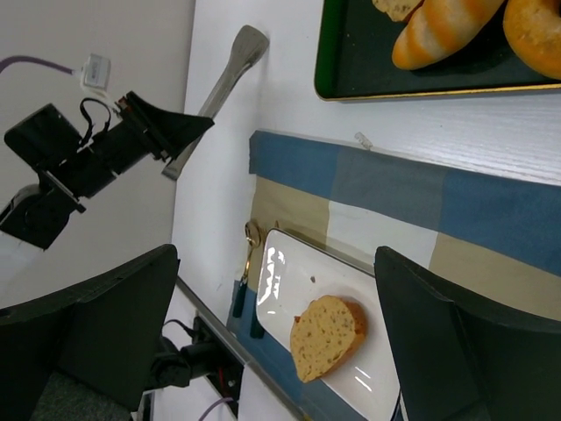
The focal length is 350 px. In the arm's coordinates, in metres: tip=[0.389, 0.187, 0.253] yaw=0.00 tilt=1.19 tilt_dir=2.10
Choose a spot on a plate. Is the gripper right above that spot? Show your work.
Plate: at (299, 274)
Going straight down, the gripper lands at: (490, 240)
Gap right in the picture ≈ -0.244 m
Gap up in the picture ≈ -0.052 m
Picture right, in the arm's axes = (cos(yaw), sin(yaw)) = (cos(0.00), sin(0.00)) = (1.000, 0.000)
Picture up, in the arm's axes = (-sin(yaw), cos(yaw)) = (0.000, 1.000)
Move = gap right * picture right + gap up * picture up = -0.244 * (1.000, 0.000) + (-0.052) * (0.000, 1.000) = (-0.244, -0.052) m
Target = tip + move = (0.389, 0.187) + (-0.244, -0.052) = (0.145, 0.135) m
Distance to move = sqrt((-0.244)^2 + (-0.052)^2) = 0.249 m
Lined up (within 0.02 m)? 0.249 >= 0.02, so no
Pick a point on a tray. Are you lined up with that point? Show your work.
Tray: at (355, 69)
Going straight down, the gripper lands at: (490, 240)
Gap right in the picture ≈ -0.142 m
Gap up in the picture ≈ 0.199 m
Picture right, in the arm's axes = (cos(yaw), sin(yaw)) = (cos(0.00), sin(0.00)) = (1.000, 0.000)
Picture up, in the arm's axes = (-sin(yaw), cos(yaw)) = (0.000, 1.000)
Move = gap right * picture right + gap up * picture up = -0.142 * (1.000, 0.000) + 0.199 * (0.000, 1.000) = (-0.142, 0.199) m
Target = tip + move = (0.389, 0.187) + (-0.142, 0.199) = (0.247, 0.386) m
Distance to move = sqrt((-0.142)^2 + 0.199^2) = 0.244 m
Lined up (within 0.02 m)? 0.244 >= 0.02, so no
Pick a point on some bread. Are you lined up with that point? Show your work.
Bread: at (328, 333)
Going straight down, the gripper lands at: (490, 240)
Gap right in the picture ≈ -0.164 m
Gap up in the picture ≈ -0.110 m
Picture right, in the arm's axes = (cos(yaw), sin(yaw)) = (cos(0.00), sin(0.00)) = (1.000, 0.000)
Picture up, in the arm's axes = (-sin(yaw), cos(yaw)) = (0.000, 1.000)
Move = gap right * picture right + gap up * picture up = -0.164 * (1.000, 0.000) + (-0.110) * (0.000, 1.000) = (-0.164, -0.110) m
Target = tip + move = (0.389, 0.187) + (-0.164, -0.110) = (0.225, 0.077) m
Distance to move = sqrt((-0.164)^2 + (-0.110)^2) = 0.197 m
Lined up (within 0.02 m)? 0.197 >= 0.02, so no
